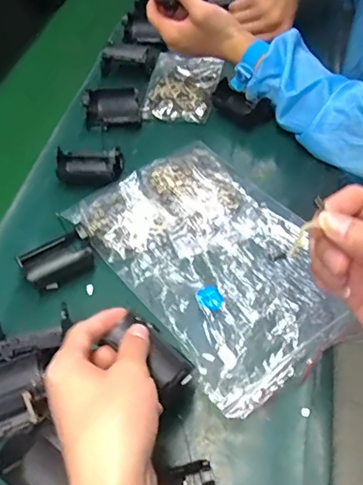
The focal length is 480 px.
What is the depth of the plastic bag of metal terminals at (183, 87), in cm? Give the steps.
Edges: (142, 118), (224, 61)
Actual size ≈ 13.4 cm
Apparent size = √((224 - 142)² + (118 - 61)²) = 100 px
Depth = focal length × actual size / apparent size = 480 × 13.4 / 100 = 64.3 cm
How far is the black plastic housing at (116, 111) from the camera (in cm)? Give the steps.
Edges: (83, 105), (139, 105)
Actual size ≈ 7.3 cm
Apparent size = 139 - 83 = 56 px
Depth = focal length × actual size / apparent size = 480 × 7.3 / 56 = 62.6 cm
